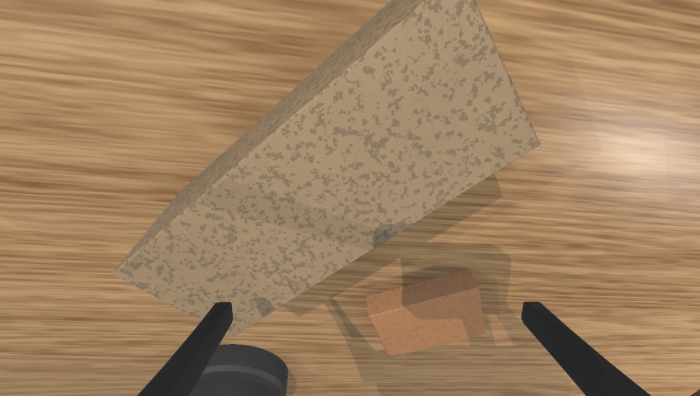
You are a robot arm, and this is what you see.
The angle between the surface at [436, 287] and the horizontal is 90 degrees.
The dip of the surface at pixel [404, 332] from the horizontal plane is 0 degrees.
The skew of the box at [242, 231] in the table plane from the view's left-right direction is 38 degrees.
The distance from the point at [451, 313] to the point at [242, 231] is 166 mm.
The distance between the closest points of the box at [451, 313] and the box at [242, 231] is 83 mm.
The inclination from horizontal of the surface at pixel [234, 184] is 0 degrees.
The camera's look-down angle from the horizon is 58 degrees.
